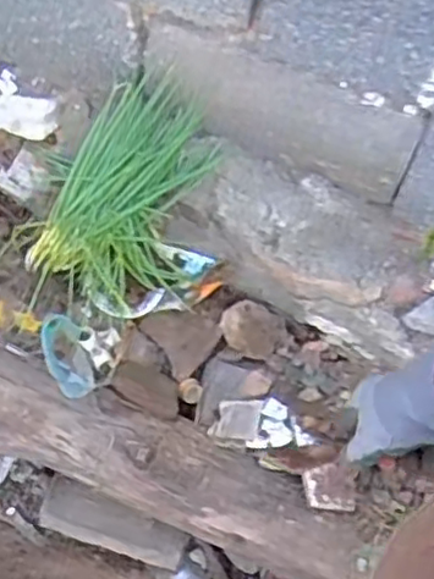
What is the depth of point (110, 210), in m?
1.065
